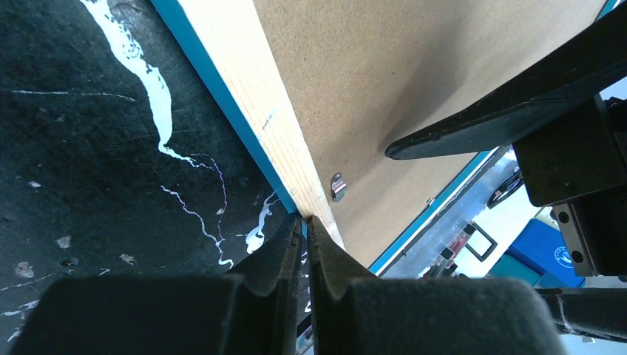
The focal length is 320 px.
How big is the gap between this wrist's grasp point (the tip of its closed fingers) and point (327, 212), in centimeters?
1.2

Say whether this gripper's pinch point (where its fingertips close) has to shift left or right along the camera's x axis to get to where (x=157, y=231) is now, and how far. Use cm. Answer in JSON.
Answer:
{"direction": "left", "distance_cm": 5.2}

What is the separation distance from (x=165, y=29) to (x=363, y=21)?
0.206 ft

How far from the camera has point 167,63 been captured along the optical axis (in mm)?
82

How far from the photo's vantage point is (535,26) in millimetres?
226

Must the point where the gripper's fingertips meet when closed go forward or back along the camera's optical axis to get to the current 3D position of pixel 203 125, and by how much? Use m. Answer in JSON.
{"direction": "back", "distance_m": 0.048}

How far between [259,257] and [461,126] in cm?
11.1

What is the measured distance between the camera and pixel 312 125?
12.2 centimetres

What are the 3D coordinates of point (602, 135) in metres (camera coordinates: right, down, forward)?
(0.128, -0.020, 0.137)

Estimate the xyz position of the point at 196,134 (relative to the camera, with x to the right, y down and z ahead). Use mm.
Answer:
(-35, -14, 101)

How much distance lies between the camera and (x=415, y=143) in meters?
0.158

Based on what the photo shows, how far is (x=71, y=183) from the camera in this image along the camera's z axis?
83mm

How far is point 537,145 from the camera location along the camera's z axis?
167mm

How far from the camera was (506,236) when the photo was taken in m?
2.515

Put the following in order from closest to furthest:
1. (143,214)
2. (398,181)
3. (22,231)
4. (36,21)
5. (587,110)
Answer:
(36,21) → (22,231) → (143,214) → (587,110) → (398,181)

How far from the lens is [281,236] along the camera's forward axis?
11.1cm

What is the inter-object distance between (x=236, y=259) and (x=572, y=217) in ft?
0.564

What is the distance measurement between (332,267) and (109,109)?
0.227 feet

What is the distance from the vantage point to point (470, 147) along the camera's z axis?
16.9 centimetres

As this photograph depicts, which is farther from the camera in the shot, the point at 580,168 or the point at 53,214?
the point at 580,168

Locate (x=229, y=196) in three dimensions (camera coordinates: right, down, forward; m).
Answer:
(-0.032, 0.006, 0.130)

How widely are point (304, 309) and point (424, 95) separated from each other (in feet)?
0.697

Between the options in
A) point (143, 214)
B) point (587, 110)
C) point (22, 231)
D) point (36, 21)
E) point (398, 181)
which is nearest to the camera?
point (36, 21)

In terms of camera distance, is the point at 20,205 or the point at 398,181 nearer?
the point at 20,205

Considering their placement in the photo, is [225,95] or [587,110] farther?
[587,110]

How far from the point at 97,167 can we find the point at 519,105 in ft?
0.512

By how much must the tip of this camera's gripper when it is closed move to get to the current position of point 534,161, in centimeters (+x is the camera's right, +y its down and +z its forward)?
(12.4, -2.8, 2.1)
